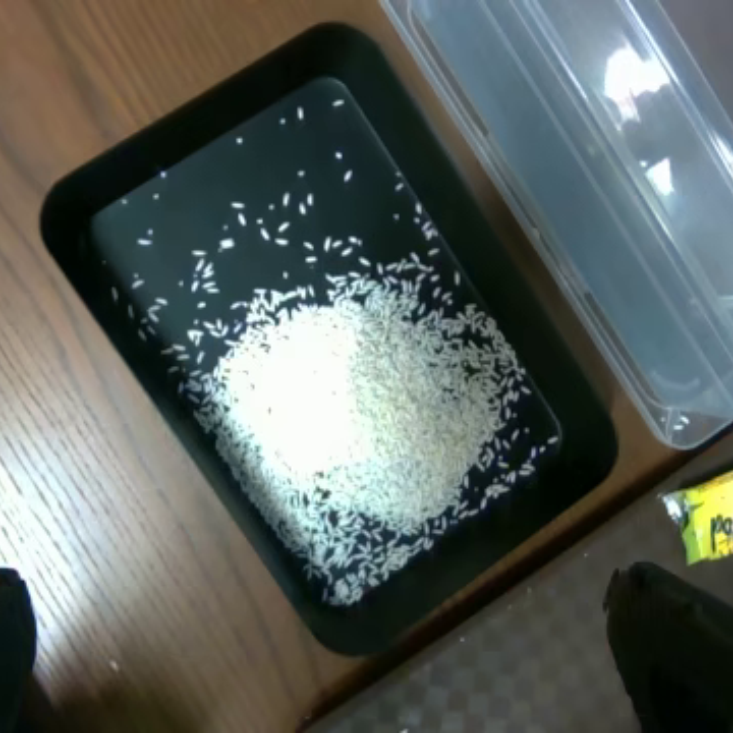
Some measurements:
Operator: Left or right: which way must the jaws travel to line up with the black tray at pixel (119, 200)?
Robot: left
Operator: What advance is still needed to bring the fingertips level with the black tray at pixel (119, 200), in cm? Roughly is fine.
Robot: 27 cm
